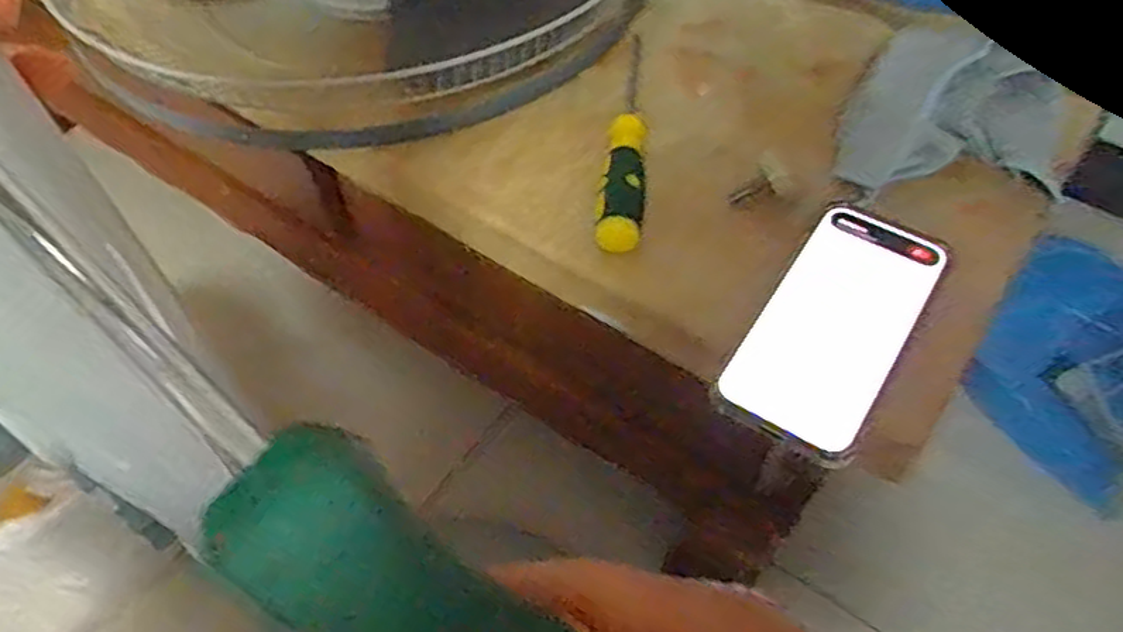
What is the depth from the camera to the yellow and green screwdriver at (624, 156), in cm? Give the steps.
Edge pixels: (641, 39), (608, 253)
True size across the line of sight: about 13.1 cm
Size in pixels = sqrt((641 - 608)^2 + (253 - 39)^2) = 217 px
Focal length: about 830 px
Distance from the camera = focal length * true size / size in pixels = 830 * 13.1 / 217 = 50.1 cm
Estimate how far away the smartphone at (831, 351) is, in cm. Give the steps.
Edge pixels: (885, 219), (774, 437)
True size across the line of sight: about 12.4 cm
Size in pixels = sqrt((885 - 774)^2 + (437 - 219)^2) = 245 px
Distance from the camera = focal length * true size / size in pixels = 830 * 12.4 / 245 = 42.0 cm
